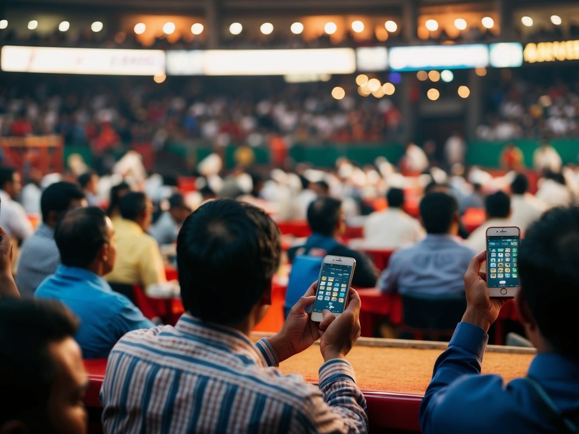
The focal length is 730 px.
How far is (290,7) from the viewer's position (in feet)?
66.6

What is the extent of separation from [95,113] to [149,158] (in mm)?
1895

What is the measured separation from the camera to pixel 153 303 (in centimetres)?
396

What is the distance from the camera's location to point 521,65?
15725mm

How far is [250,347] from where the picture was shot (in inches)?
51.9

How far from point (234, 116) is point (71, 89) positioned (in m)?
4.36

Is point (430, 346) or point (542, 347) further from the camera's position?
point (430, 346)

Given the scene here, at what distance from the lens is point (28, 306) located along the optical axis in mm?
1072

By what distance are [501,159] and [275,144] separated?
565 cm

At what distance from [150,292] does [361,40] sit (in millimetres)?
15698

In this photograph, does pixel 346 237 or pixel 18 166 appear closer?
pixel 346 237

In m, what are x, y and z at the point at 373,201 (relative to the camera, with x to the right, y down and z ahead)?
(1.19, -0.22, 10.28)

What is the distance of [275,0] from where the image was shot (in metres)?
19.5

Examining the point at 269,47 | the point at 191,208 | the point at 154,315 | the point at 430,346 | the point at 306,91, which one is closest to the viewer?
the point at 430,346

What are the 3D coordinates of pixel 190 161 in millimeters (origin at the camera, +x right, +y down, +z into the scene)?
(-2539, -1425, 18580)

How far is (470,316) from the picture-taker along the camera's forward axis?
1.46 metres

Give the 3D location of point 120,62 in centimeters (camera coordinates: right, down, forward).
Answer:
(-374, -343, 1610)

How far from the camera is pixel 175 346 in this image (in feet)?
4.25

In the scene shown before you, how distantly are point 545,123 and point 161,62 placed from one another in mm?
9383

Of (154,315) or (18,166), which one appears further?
(18,166)

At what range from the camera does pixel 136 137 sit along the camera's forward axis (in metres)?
19.0

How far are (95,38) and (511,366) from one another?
17.8 meters

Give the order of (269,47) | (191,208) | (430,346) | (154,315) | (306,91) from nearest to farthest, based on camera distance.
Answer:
(430,346) < (154,315) < (191,208) < (269,47) < (306,91)
